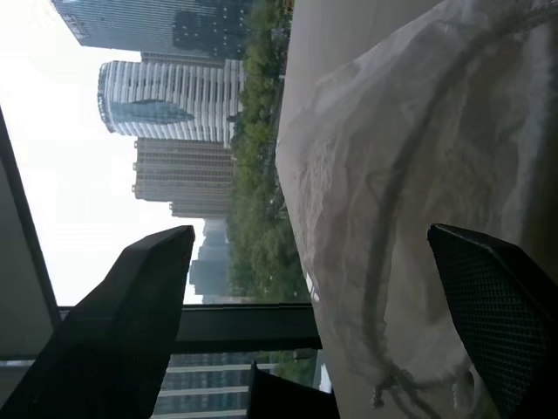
Question: How far from the surface at (507, 286) is the surface at (157, 247)?
Answer: 7 cm.

Question: Which one's further back, the surface at (192, 239) or the surface at (157, 341)?
Answer: The surface at (192, 239).

Question: Measure the straight-line distance from the surface at (506, 386) to the surface at (192, 239).
Answer: 8 cm.

Question: Tell me how far it is between the surface at (457, 246) and the surface at (154, 278).
Answer: 7 cm.

Question: At what distance from the camera does the surface at (457, 246) appear?
Answer: 9 cm.

Question: Say the depth of the surface at (506, 386).
Answer: 7 cm.

